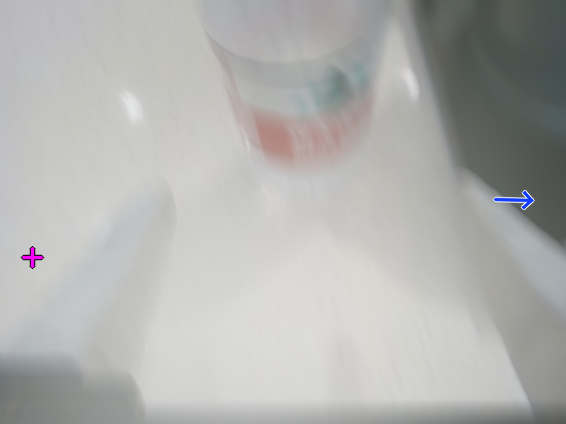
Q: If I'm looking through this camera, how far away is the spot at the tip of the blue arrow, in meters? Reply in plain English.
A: It's about 0.216 m away.
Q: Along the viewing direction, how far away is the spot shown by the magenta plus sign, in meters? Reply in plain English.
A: Estimated at 0.233 m.
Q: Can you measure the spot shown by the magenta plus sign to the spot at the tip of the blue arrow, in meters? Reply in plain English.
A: Roughly 0.300 m.
